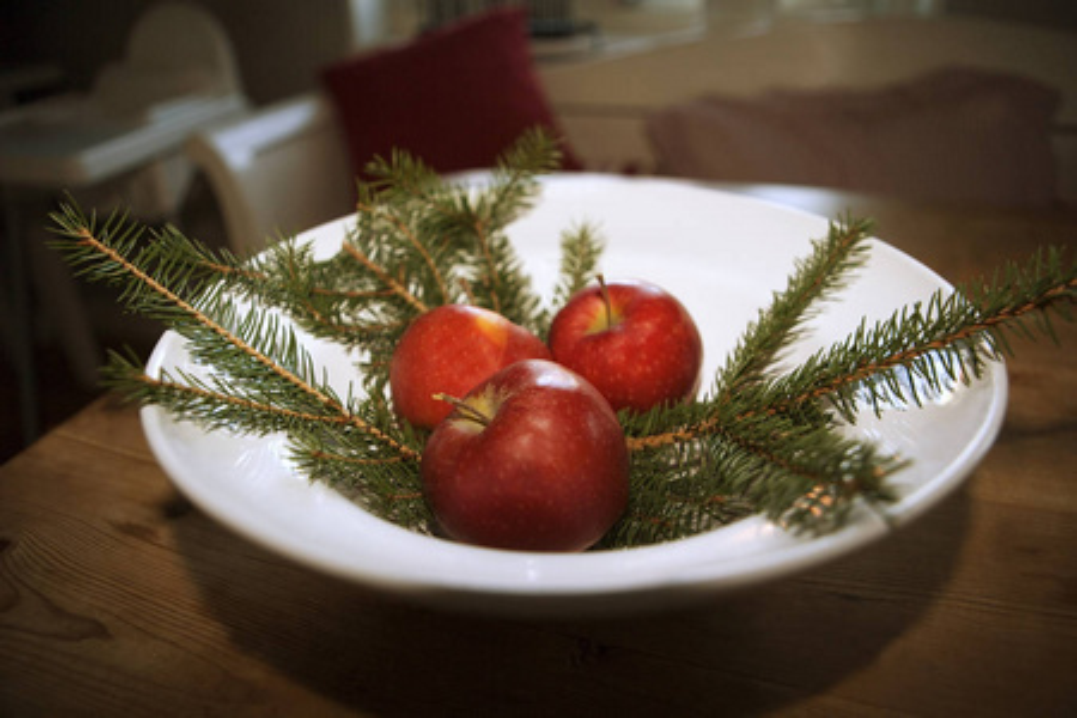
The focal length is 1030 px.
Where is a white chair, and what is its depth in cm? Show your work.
Location: (276, 171)
Edge pixels: (216, 195), (343, 144)
Span in the image = sqrt((343 - 216)^2 + (195 - 144)^2) = 137 px
Real span: about 21.1 cm
Depth = focal length * real span / span in the image = 1030 * 21.1 / 137 = 158.6 cm
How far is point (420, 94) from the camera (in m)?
1.50
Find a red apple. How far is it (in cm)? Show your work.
Location: (527, 463)
Edge pixels: (424, 484), (623, 443)
Span in the image = sqrt((623 - 424)^2 + (484 - 443)^2) = 203 px
Real span: about 8.8 cm
Depth = focal length * real span / span in the image = 1030 * 8.8 / 203 = 44.7 cm
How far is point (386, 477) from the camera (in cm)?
48.4
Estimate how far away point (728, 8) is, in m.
2.06
